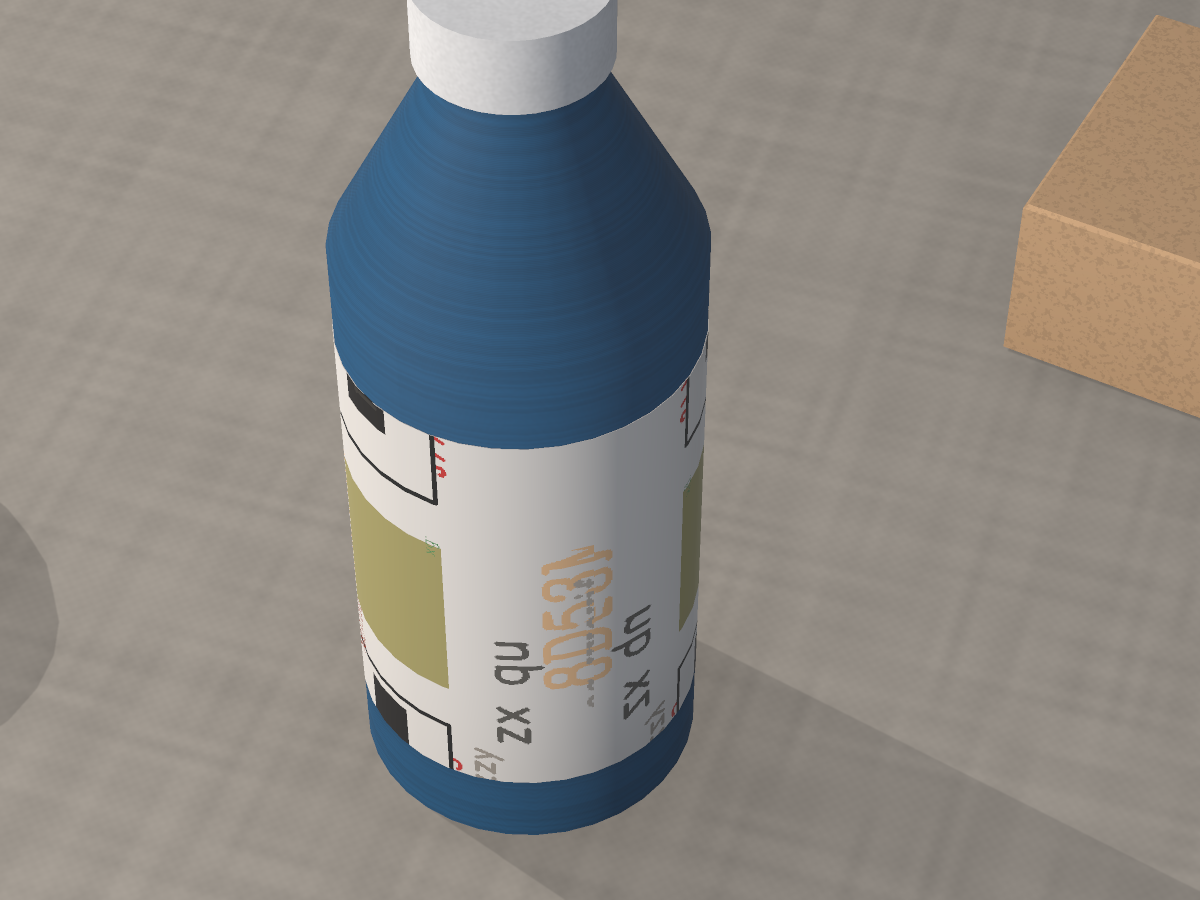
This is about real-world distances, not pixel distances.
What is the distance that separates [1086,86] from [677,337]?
9.67 inches

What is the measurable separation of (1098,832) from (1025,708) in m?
0.030

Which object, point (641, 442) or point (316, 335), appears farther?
point (316, 335)

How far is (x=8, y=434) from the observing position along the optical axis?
564 millimetres

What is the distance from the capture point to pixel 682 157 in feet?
2.048

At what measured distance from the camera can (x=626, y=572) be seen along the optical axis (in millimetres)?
453

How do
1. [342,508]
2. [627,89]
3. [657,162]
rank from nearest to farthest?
[657,162], [342,508], [627,89]

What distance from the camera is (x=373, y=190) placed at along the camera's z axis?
1.379ft

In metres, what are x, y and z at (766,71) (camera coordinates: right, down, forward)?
(0.038, -0.087, 0.645)

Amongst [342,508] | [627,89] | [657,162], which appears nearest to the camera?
[657,162]

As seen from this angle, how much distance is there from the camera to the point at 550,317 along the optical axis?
16.23 inches

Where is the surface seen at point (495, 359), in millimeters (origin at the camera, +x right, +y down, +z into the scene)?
(-15, -13, 414)

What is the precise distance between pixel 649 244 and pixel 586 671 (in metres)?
0.083

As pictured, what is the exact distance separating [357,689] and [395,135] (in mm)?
136

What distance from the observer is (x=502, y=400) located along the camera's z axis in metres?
0.419

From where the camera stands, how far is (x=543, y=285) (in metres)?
0.411

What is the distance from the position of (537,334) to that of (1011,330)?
0.189 meters

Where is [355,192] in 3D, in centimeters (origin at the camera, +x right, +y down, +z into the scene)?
(-3.7, -3.9, 42.7)

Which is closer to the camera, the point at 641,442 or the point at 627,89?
the point at 641,442

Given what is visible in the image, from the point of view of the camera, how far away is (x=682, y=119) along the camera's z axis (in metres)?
0.633

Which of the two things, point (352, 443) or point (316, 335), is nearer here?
point (352, 443)

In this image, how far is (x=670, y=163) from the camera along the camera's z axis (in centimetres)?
42.9

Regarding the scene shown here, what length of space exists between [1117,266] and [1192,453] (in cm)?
4.1
